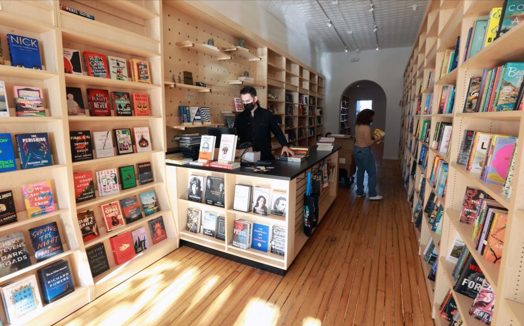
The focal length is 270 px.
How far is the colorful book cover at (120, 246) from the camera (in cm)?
275.6
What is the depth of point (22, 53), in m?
1.961
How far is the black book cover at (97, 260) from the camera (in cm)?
252.9
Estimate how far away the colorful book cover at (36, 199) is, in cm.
213.1
